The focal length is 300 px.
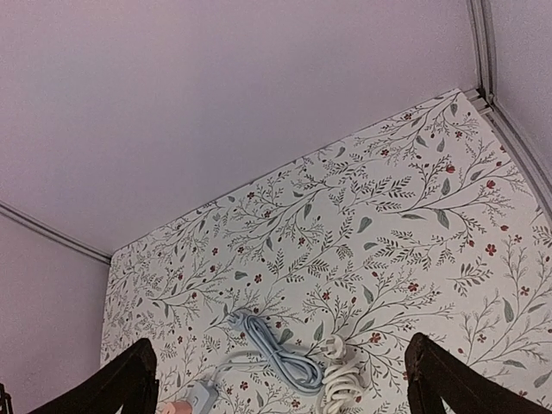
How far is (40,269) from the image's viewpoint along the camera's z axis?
68.8 cm

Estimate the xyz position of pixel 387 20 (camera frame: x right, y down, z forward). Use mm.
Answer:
(169, -282, 367)

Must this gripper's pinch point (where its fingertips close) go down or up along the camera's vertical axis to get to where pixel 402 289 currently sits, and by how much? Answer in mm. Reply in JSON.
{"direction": "down", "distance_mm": 69}

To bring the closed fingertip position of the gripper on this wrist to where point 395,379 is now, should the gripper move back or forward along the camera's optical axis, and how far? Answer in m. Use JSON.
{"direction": "forward", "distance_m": 0.240}

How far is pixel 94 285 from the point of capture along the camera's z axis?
842 mm

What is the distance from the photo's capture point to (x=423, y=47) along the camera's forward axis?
1.332 feet

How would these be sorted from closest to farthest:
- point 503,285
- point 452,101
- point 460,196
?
point 503,285
point 460,196
point 452,101

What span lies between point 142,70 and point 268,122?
0.243 metres

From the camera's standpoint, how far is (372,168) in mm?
510

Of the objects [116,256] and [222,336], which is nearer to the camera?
[222,336]

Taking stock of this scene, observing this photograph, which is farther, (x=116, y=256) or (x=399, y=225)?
(x=116, y=256)

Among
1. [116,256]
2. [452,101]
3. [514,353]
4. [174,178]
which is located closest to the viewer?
[514,353]

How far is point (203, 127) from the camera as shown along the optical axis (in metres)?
0.520

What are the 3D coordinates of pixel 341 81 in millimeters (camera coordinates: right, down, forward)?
(110, -210, 463)

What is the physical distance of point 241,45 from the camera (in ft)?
1.291

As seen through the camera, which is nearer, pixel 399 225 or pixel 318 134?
pixel 399 225

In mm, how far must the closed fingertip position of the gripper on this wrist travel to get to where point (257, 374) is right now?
424

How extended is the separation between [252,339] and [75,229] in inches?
26.82

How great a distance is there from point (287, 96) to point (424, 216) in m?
0.300

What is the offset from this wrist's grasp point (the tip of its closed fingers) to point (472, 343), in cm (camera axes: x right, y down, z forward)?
(25.5, 12.9, 20.5)

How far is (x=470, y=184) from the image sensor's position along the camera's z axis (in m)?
0.394

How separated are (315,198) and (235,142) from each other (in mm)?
189

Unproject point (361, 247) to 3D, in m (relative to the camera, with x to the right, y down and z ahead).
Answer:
(0.135, 0.068, 0.455)

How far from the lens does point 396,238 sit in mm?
429

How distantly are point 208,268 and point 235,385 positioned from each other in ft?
0.840

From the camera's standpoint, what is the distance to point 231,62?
417 millimetres

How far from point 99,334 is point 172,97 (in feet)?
2.601
